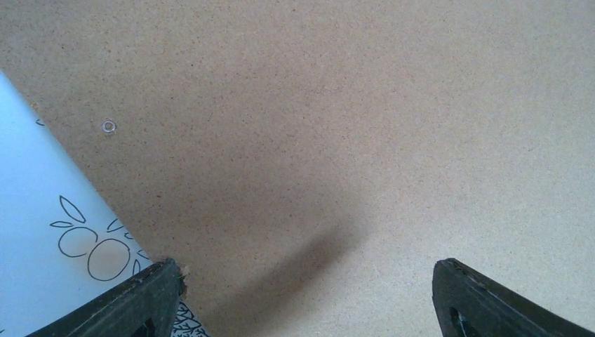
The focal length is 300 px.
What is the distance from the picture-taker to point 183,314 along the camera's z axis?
9.8cm

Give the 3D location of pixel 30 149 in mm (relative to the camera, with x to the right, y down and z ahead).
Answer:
(-77, -5, 87)

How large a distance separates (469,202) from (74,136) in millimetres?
163

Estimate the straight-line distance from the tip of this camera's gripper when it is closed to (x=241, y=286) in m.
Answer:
0.024

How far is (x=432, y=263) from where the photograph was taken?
13.4 cm

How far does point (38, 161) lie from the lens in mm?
87

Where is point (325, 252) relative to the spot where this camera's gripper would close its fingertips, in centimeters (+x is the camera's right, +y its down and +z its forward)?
(0.8, -0.2, 2.1)

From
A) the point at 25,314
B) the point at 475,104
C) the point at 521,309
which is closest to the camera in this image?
the point at 521,309

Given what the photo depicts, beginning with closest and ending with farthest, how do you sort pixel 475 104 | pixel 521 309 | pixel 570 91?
pixel 521 309 → pixel 475 104 → pixel 570 91

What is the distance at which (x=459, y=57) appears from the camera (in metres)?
0.152

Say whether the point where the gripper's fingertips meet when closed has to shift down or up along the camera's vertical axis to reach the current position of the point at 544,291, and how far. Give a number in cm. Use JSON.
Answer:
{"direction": "down", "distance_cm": 3.4}

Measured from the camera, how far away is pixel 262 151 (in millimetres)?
109

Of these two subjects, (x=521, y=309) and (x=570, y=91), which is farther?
(x=570, y=91)

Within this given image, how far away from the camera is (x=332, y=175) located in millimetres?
118

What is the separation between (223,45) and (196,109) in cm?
2.5

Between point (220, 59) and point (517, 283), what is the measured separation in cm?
18.1

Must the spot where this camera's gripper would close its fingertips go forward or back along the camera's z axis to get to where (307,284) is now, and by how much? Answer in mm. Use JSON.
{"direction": "forward", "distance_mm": 17}

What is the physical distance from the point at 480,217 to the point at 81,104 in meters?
0.172

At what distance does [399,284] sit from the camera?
0.127m

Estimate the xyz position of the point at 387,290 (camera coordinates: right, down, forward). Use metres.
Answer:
(0.037, 0.051, 0.125)

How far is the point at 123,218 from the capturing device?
9.2cm

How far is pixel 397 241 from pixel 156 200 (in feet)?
0.312

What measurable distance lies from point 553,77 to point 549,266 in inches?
4.42

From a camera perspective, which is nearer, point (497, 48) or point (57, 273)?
point (57, 273)

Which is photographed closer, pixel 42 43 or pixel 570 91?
pixel 42 43

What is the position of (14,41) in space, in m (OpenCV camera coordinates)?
(-0.082, -0.036, 0.087)

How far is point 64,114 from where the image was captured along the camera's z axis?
0.089 metres
